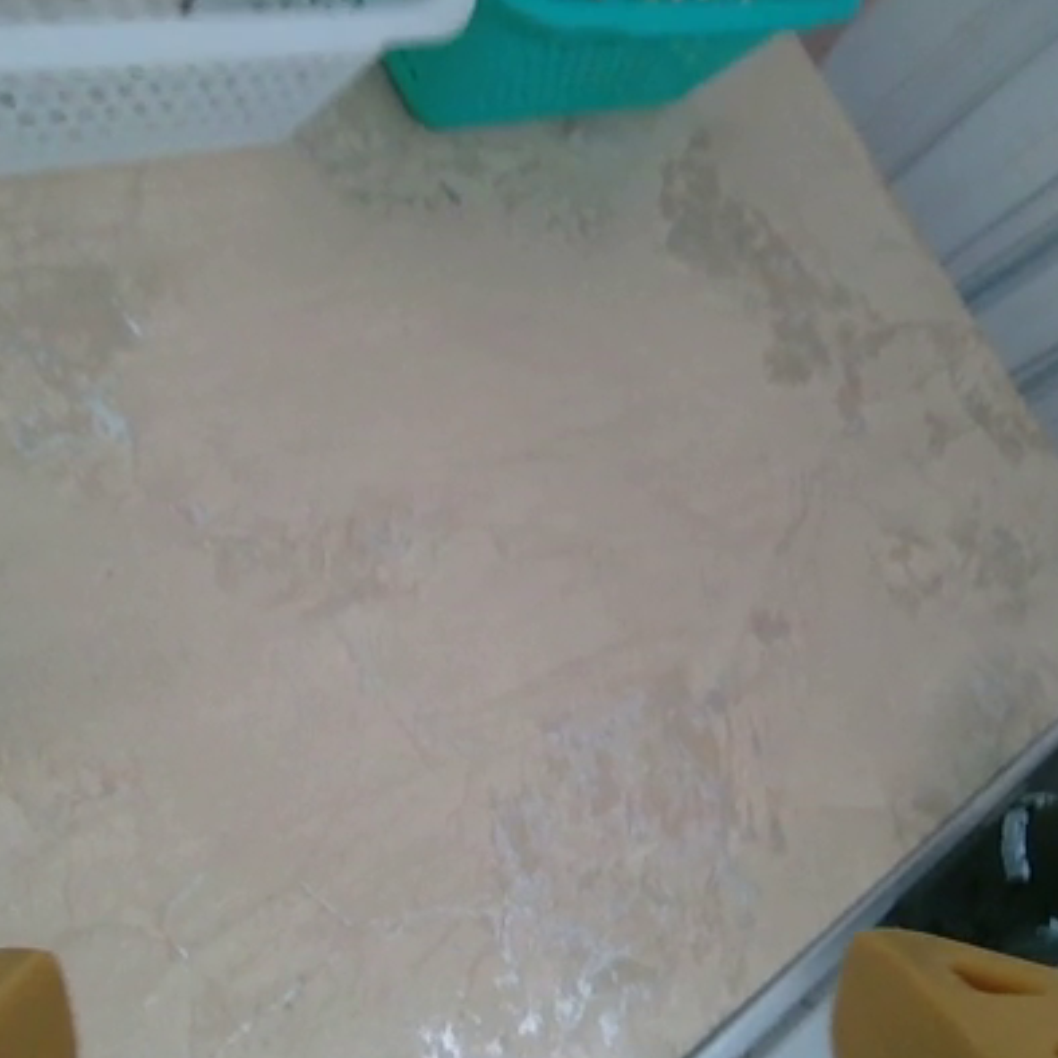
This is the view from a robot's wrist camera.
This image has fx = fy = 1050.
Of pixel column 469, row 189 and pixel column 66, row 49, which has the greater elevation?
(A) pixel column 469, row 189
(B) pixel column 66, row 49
(B) pixel column 66, row 49
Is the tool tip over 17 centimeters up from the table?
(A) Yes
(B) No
(A) Yes
